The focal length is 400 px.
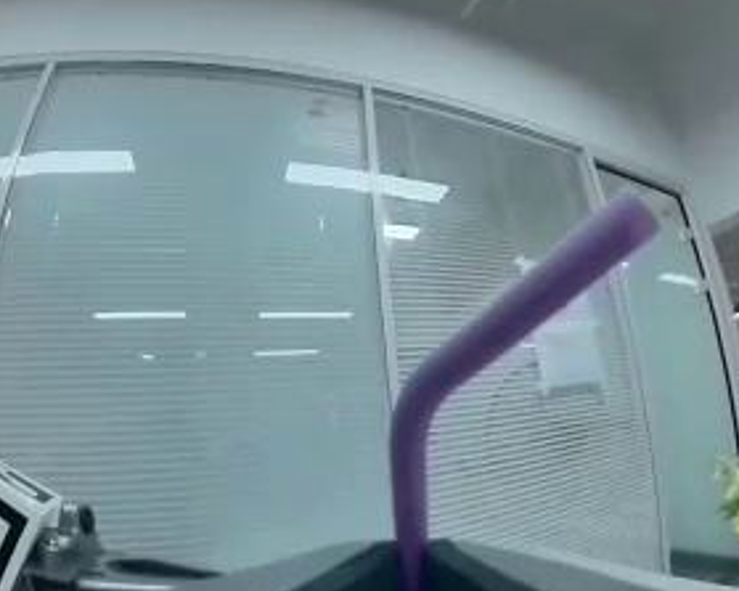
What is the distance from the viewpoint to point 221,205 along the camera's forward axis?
44.00 inches

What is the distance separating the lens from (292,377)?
40.02 inches

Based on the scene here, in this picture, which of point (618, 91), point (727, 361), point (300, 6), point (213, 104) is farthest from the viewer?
point (618, 91)

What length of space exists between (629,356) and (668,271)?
76.8cm

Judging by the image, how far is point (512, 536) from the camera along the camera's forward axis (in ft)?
3.358

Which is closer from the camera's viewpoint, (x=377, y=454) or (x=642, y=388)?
(x=377, y=454)

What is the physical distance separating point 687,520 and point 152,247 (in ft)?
7.741

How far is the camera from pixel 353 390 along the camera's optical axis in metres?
1.051

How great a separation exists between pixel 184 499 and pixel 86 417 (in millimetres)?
308

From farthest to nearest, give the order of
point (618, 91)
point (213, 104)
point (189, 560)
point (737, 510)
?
point (618, 91)
point (213, 104)
point (189, 560)
point (737, 510)

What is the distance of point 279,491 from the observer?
2.983 feet

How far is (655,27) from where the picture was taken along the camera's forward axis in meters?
2.102

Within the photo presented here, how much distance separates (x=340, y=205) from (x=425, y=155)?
1.361 feet

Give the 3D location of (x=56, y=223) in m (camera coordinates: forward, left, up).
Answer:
(0.960, 0.854, 0.210)

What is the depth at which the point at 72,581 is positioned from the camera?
15.4cm

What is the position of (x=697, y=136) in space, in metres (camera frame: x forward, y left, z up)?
(2.052, -2.102, 1.102)

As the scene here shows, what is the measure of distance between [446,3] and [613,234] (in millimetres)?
2336

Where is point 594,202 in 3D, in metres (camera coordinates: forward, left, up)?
(1.663, -1.024, 0.447)

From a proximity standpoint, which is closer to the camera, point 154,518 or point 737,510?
point 737,510

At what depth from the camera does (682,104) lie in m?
2.150

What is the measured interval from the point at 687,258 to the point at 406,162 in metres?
1.813

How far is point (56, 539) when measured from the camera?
18.3 centimetres

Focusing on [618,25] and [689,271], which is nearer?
[689,271]
